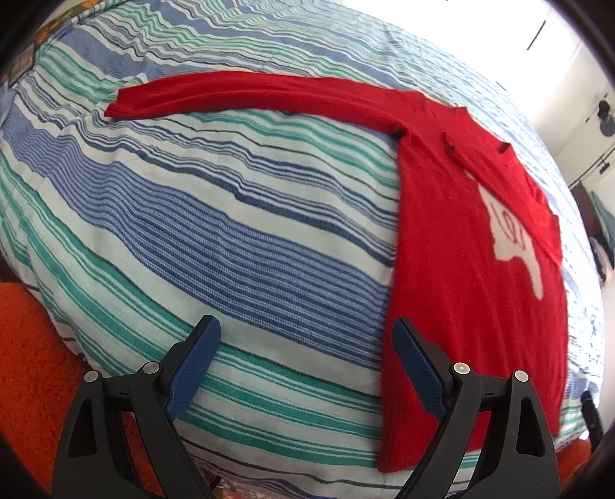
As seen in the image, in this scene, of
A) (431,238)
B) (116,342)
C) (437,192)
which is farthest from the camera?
(437,192)

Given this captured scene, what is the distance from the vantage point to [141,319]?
8.9 cm

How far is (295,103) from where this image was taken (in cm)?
19.1

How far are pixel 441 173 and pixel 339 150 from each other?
0.106 metres

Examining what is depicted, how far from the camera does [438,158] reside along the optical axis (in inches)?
8.06

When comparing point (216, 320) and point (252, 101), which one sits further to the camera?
point (252, 101)

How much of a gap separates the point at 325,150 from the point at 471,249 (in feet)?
0.470

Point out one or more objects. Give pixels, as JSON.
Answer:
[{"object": "orange rug", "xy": [34, 345]}]

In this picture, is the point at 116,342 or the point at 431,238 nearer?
the point at 116,342

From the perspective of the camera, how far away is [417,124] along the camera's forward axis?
232 mm

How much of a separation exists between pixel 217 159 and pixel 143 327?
0.382ft

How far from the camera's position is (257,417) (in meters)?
0.088

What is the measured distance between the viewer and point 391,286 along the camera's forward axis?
136mm

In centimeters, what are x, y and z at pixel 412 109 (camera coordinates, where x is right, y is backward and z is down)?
(14.4, -25.6, -19.6)

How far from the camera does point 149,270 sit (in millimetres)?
102

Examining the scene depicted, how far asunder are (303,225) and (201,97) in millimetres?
160

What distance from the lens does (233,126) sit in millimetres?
169

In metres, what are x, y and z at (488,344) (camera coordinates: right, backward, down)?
(0.133, -0.126, 0.066)
